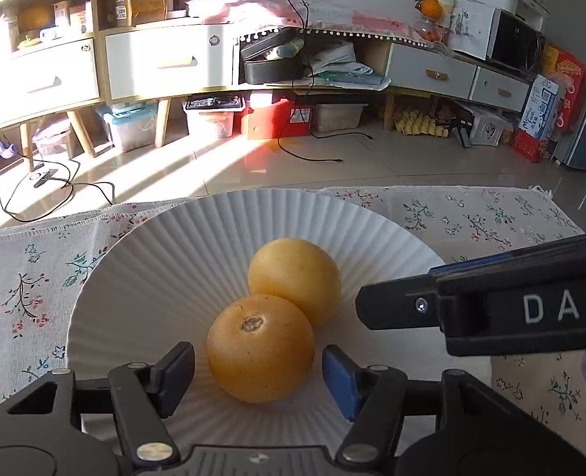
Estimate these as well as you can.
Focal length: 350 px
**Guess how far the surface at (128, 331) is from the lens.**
roughly 151 mm

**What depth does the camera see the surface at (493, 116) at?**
roughly 1397 mm

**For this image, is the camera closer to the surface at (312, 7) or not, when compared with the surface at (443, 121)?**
yes

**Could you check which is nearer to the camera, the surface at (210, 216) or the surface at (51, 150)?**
the surface at (210, 216)

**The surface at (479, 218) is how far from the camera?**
roughly 332 mm

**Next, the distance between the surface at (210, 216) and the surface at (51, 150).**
roughly 1020 mm

